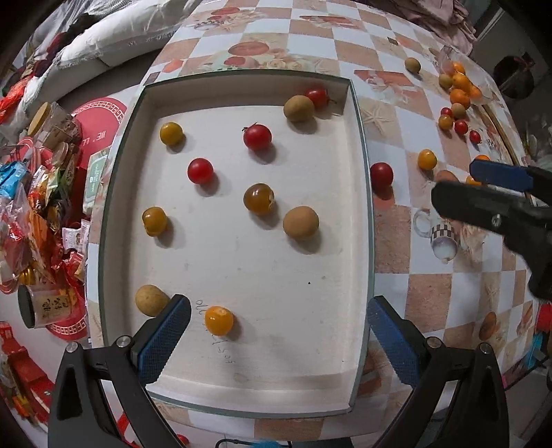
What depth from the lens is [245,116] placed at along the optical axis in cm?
17.9

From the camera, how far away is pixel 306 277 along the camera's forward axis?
16.2 centimetres

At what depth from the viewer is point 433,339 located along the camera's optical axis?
0.202 ft

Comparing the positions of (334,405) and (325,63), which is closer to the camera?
(334,405)

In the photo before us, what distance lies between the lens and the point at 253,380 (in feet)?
0.491

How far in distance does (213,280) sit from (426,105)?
329mm

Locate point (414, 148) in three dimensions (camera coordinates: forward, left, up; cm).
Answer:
(18.4, -15.0, 9.5)

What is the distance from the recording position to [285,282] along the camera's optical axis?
0.161 metres

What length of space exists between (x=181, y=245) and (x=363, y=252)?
14.2cm

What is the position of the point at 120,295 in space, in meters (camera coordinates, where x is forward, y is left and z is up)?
(0.151, 0.145, -0.055)

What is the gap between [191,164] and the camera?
152 millimetres

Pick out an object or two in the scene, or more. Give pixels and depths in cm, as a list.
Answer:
- white tray (362, 221): 14.9 cm

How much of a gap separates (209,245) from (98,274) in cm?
10.2

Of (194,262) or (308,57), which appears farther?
(308,57)

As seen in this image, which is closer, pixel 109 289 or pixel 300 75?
pixel 109 289

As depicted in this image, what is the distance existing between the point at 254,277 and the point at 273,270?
0.60 inches

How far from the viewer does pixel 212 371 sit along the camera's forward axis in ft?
0.490

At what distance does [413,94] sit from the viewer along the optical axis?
19.5 cm
